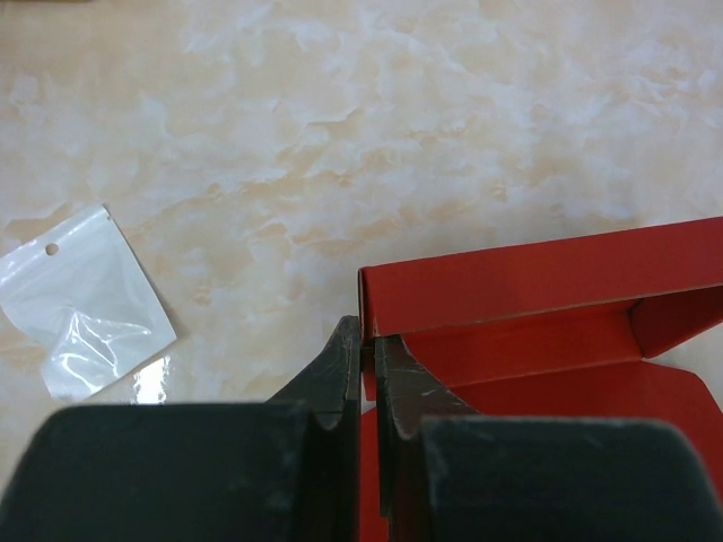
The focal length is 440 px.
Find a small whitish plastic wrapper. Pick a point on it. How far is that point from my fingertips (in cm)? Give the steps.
Where the fingertips would meet: pixel (370, 328), depth ≈ 14.9 cm
Small whitish plastic wrapper: pixel (76, 293), depth ≈ 20.1 cm
Ahead = object depth - fingertip depth = 20.1 - 14.9 = 5.2 cm
Right of the fingertips ≈ -13.5 cm
Down from the fingertips ≈ -0.9 cm
Straight-line distance = √(ahead² + right² + down²) = √(5.2² + (-13.5)² + (-0.9)²) = 14.5 cm
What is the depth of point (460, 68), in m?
0.226
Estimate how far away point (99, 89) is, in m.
0.220
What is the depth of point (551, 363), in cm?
19.2
